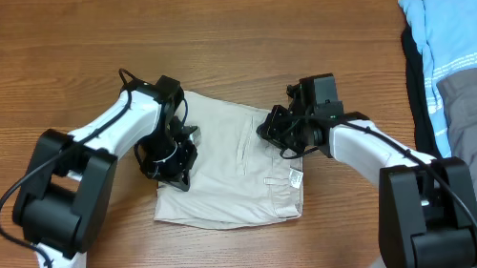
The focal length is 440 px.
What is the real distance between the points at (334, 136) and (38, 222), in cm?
42.9
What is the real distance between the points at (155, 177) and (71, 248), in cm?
32.3
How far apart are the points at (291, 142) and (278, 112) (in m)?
0.064
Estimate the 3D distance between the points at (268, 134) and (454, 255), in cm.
40.7
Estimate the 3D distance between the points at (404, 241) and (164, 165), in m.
0.431
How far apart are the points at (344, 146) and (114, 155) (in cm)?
33.8
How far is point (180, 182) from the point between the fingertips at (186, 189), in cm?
5.8
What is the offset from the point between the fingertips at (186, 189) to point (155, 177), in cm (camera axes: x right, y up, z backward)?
-5.7, 2.9, 6.2
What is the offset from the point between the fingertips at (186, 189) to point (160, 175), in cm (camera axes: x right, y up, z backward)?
-4.7, 3.4, 7.2
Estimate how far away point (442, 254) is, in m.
0.462
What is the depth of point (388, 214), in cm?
48.5
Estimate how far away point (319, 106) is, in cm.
73.5
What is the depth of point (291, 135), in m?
0.812
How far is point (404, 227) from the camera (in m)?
0.464
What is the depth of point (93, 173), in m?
0.488
